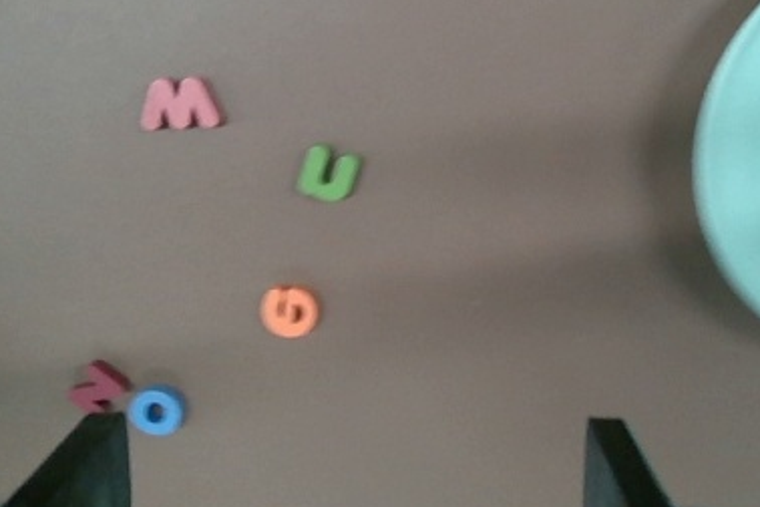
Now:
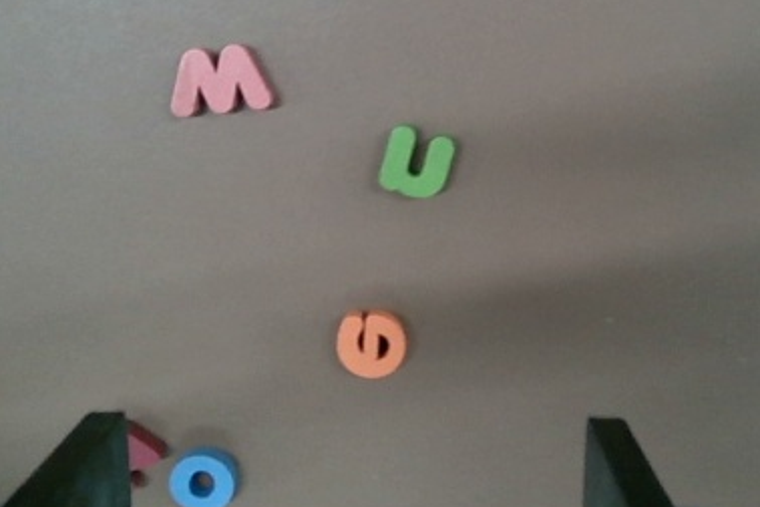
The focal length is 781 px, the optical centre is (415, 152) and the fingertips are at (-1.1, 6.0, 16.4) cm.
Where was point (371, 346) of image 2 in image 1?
[290, 313]
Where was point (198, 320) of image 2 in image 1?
[156, 286]
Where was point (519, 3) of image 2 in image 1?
[413, 54]
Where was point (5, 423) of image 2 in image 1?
[6, 359]
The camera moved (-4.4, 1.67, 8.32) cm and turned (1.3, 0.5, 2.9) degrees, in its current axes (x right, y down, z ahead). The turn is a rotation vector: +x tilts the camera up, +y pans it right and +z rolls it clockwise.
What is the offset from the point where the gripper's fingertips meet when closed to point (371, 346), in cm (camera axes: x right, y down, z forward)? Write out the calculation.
Match in image 1: (290, 313)
Lens distortion: small
With the camera's turn undone = (290, 313) rotated by (-1.3, -0.5, -2.9) degrees = (291, 338)
Parallax in x = 291 - 371 = -80 px
Pixels from centre = 291 - 415 = -124 px
Depth = (focal length * move right - pixels from centre * move ahead) / parallax = (781 * (-4.4) - (-124) * 8.32) / (-80) = (-3436.4 - (-1031.68)) / (-80) = -2404.72 / (-80) = 30.1 cm
Right of the camera = (x - centre x) * depth / focal length = (371 - 415) * 30.1 / 781 = -1.7 cm
Down from the camera = (y - centre y) * depth / focal length = (346 - 152) * 30.1 / 781 = 7.5 cm
Offset = (right, down, depth) - fingertips = (-1.7, 7.5, 30.1) - (-1.1, 6.0, 16.4) = (-0.6, 1.5, 13.7) cm
Would closing now pinch that exact spot? no
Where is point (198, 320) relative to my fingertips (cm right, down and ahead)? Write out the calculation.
Match in image 1: (156, 286)
Lens distortion: small
With the camera's turn undone = (156, 286) rotated by (-1.3, -0.5, -2.9) degrees = (155, 318)
Parallax in x = 155 - 198 = -43 px
Pixels from centre = 155 - 415 = -260 px
Depth = (focal length * move right - pixels from centre * move ahead) / parallax = (781 * (-4.4) - (-260) * 8.32) / (-43) = (-3436.4 - (-2163.2)) / (-43) = -1273.2 / (-43) = 29.6 cm
Right of the camera = (x - centre x) * depth / focal length = (198 - 415) * 29.6 / 781 = -8.2 cm
Down from the camera = (y - centre y) * depth / focal length = (320 - 152) * 29.6 / 781 = 6.4 cm
Offset = (right, down, depth) - fingertips = (-8.2, 6.4, 29.6) - (-1.1, 6.0, 16.4) = (-7.1, 0.4, 13.2) cm
Would closing now pinch that exact spot? no
